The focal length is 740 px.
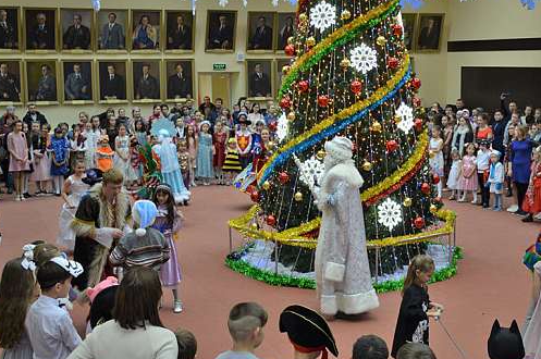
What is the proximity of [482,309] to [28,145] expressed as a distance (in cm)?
1207

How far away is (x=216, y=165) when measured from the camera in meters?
18.3

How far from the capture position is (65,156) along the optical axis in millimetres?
16985

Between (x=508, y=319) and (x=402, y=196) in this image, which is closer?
(x=508, y=319)

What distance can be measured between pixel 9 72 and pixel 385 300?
53.2 feet

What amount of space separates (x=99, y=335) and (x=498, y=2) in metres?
22.6

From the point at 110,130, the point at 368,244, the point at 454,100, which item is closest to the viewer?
the point at 368,244

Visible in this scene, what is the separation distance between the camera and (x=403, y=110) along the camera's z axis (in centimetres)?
974

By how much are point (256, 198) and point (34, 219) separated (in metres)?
5.70

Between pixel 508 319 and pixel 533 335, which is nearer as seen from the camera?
pixel 533 335

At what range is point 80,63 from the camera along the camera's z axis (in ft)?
73.1

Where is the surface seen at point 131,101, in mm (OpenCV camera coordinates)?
(-4312, -2414, 22923)

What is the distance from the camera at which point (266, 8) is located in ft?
79.1

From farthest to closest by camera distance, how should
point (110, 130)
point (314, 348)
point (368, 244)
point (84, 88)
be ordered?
point (84, 88), point (110, 130), point (368, 244), point (314, 348)

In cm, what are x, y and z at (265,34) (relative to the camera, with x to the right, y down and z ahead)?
(-18, -480, 2420)

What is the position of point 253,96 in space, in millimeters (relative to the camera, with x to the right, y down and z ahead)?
(-578, -2769, 24447)

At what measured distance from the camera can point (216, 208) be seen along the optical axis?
14.8m

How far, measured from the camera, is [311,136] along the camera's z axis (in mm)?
9410

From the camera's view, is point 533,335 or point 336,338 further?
point 336,338

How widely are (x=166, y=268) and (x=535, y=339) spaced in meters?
4.07

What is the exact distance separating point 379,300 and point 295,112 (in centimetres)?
267

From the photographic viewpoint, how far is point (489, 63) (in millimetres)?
24489

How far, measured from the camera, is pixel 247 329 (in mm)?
3740
